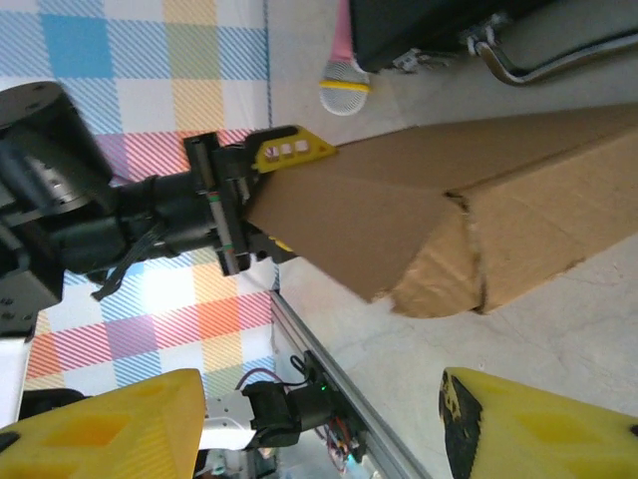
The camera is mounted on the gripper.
If the gripper closed right now aiming at the handle at [623, 42], on which side of the gripper, from the camera's view, would the handle at [623, 42] be left behind, right or left? Right
Suppose the box at [446, 219] and a cup placed at the exact middle of the image trade positions. Which way does the cup travel, right or left? Right
Which way should the camera pan to push the handle at [623, 42] further from the centre of the view, left or right? Left
Would the box at [446, 219] appear on the left or right if this photo were shown mirrored? Left
